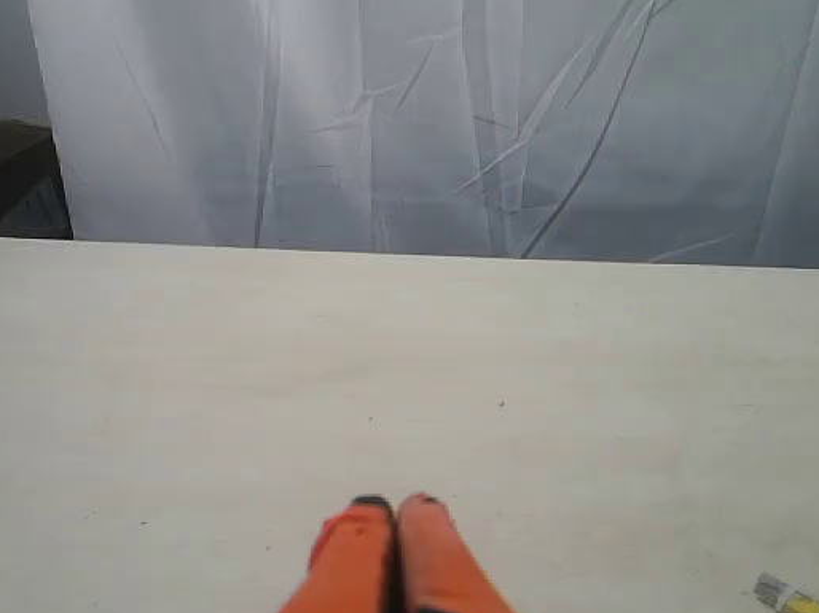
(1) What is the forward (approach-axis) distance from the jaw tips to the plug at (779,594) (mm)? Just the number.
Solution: 195
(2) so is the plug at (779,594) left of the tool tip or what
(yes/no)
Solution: No
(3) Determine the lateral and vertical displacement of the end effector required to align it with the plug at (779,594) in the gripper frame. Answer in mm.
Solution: 174 to the right; 160 down
